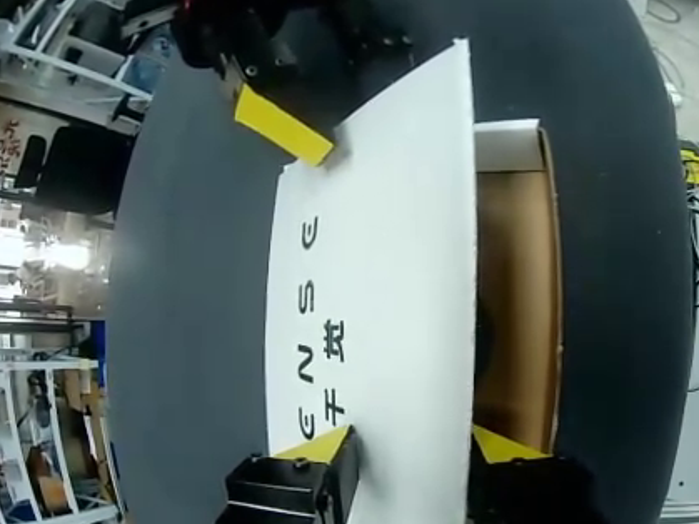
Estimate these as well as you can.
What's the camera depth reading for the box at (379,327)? 0.111 m.
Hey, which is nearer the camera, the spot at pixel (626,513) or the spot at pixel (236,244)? The spot at pixel (626,513).
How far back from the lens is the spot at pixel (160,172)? 0.425 m.
